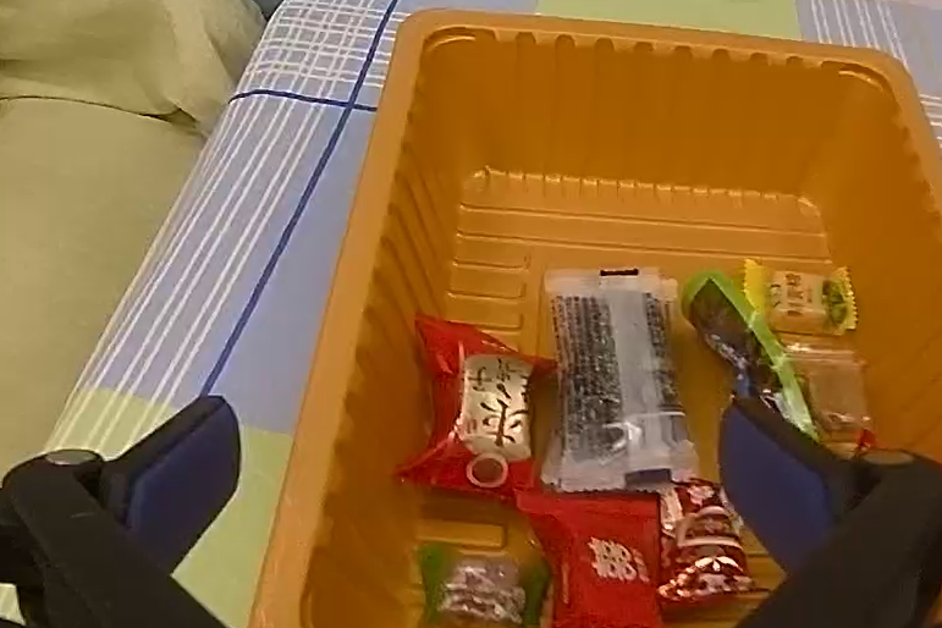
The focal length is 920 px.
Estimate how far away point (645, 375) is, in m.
0.288
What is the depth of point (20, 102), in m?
0.946
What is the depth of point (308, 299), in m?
0.342
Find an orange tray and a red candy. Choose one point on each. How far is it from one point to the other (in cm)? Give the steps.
Orange tray: pixel (528, 147), depth ≈ 38.4 cm
Red candy: pixel (480, 384), depth ≈ 27.4 cm
Gap in the image plane ≈ 8.0 cm
Depth gap = 38.4 − 27.4 = 11.0 cm
Total distance = √(gap in the image plane² + depth gap²) = √(8.0² + 11.0²) = 13.6 cm
